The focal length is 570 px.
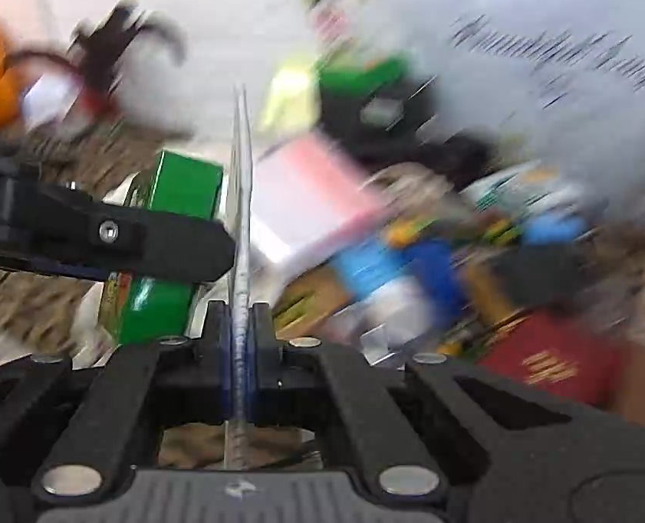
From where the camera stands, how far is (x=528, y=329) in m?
0.309

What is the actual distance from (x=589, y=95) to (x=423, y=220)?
16.9 cm

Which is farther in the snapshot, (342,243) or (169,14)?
(169,14)

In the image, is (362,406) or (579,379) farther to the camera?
(579,379)

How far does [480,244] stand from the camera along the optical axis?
37.2 centimetres

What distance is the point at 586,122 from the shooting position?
0.411 meters

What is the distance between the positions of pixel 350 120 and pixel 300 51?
0.410ft

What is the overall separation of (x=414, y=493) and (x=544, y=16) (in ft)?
1.369

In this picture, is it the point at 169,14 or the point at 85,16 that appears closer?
the point at 169,14

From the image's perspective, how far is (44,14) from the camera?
0.806 metres

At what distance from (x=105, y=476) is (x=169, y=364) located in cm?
3.8

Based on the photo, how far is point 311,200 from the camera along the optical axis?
0.392 m

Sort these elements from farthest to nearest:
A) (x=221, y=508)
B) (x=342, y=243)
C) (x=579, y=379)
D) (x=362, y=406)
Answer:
1. (x=342, y=243)
2. (x=579, y=379)
3. (x=362, y=406)
4. (x=221, y=508)

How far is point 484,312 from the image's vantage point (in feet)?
1.078

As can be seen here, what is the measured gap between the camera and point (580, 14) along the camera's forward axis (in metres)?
0.366

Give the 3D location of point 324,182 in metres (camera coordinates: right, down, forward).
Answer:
(0.001, -0.055, 0.400)

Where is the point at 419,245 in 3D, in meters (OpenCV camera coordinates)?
(0.062, -0.009, 0.359)

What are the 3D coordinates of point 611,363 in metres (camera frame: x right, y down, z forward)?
(0.155, 0.058, 0.275)

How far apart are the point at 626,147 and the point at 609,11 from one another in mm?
106

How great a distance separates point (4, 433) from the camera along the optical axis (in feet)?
0.204

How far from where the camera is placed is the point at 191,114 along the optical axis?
72.3 cm

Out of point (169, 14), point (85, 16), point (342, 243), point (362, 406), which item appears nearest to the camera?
point (362, 406)

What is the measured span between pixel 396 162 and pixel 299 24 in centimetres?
21.3
